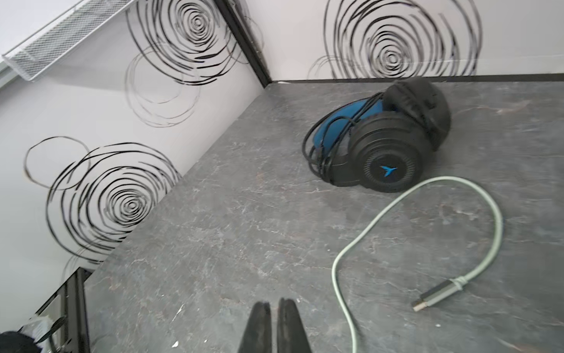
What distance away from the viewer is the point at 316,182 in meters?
0.446

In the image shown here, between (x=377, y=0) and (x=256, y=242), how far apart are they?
46.8 cm

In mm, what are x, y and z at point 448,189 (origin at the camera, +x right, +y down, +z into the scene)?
(207, 14, 331)

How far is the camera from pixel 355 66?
609 millimetres

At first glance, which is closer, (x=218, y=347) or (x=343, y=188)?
(x=218, y=347)

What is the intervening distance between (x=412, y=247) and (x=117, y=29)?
73.3 cm

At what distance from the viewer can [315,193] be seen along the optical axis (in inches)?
16.95

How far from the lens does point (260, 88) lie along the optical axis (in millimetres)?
868

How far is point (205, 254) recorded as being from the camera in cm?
46.8

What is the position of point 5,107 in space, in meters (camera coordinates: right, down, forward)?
(-0.567, -0.133, 0.502)

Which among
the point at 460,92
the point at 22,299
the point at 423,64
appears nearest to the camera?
the point at 460,92

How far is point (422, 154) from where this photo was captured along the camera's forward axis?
0.998 feet

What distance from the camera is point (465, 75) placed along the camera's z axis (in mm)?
464

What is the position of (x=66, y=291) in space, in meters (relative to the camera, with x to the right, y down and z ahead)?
(-0.519, 0.258, 0.610)

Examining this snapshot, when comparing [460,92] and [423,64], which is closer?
[460,92]

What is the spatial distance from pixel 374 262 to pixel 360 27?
17.70 inches

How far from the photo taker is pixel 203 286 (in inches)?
16.64

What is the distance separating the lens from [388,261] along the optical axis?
0.311 meters

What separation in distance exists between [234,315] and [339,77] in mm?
559

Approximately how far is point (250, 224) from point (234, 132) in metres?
0.333

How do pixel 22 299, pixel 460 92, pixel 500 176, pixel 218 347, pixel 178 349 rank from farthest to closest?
pixel 22 299
pixel 460 92
pixel 178 349
pixel 218 347
pixel 500 176

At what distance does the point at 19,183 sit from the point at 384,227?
0.736 metres
